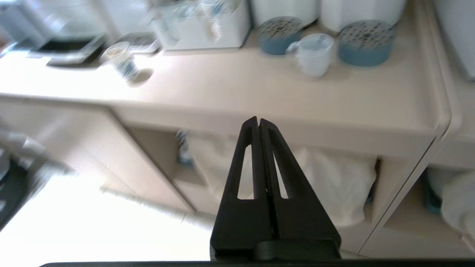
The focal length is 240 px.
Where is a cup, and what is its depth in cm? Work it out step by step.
Position in the image: (314, 52)
Opposite edges: (304, 37), (328, 69)
Apparent span = √((328 - 304)² + (69 - 37)²) = 40 px
True span ≈ 9.1 cm
Distance from the camera = focal length × true span / apparent span = 240 × 9.1 / 40 = 54.6 cm
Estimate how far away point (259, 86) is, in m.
0.59
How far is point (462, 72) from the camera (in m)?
0.49
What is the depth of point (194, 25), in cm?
69.8
